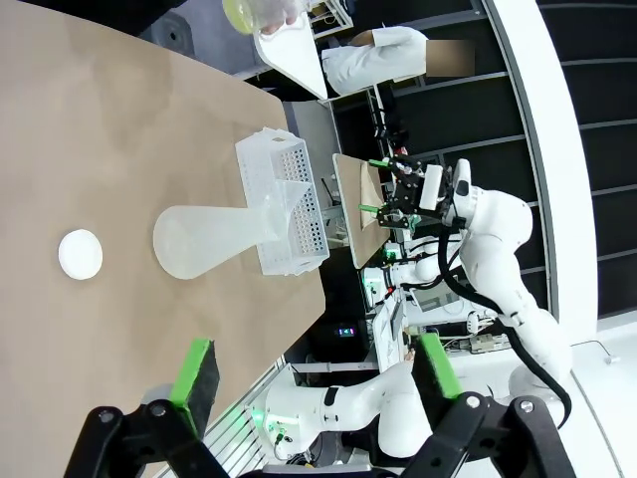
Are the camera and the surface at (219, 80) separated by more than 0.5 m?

yes

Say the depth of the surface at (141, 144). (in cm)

About 44.3 cm.

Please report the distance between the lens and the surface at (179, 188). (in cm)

That's 50.9 cm.

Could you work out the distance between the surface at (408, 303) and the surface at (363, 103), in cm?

Best guess: 303.2 cm.

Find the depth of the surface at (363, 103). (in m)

Depth: 4.652 m.

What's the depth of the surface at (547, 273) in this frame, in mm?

Maybe 4131 mm.

